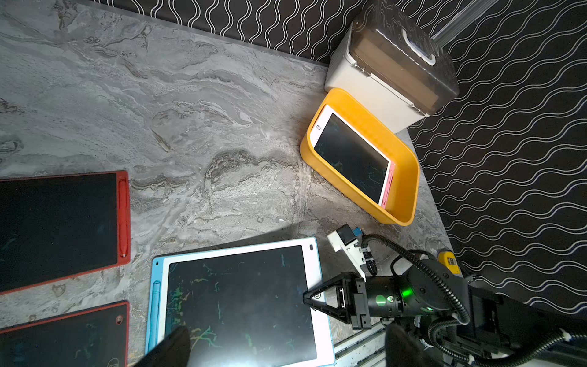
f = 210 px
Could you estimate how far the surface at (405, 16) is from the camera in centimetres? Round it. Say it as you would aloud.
fifty-nine centimetres

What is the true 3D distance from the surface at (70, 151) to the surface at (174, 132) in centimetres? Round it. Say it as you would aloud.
fifteen centimetres

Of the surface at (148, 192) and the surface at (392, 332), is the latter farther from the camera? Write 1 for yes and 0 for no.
0

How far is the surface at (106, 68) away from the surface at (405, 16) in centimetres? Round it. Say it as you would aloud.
seventy-four centimetres

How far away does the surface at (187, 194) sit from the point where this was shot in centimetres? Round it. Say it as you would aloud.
thirty-seven centimetres

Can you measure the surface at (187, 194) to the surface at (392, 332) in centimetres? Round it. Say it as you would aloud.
thirty-seven centimetres

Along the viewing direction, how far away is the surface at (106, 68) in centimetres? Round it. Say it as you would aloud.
thirty-six centimetres

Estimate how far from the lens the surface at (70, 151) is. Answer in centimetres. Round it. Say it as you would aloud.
thirty-two centimetres

